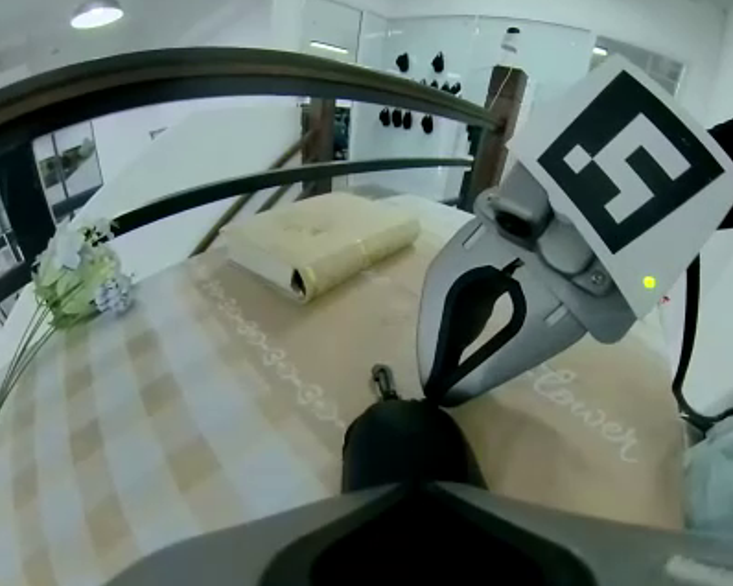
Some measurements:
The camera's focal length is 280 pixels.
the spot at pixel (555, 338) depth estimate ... 4.6 inches
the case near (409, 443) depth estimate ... 5.0 inches
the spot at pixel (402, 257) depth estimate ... 15.1 inches
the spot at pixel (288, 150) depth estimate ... 82.4 inches
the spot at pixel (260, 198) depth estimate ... 79.2 inches
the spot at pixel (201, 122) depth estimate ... 60.3 inches
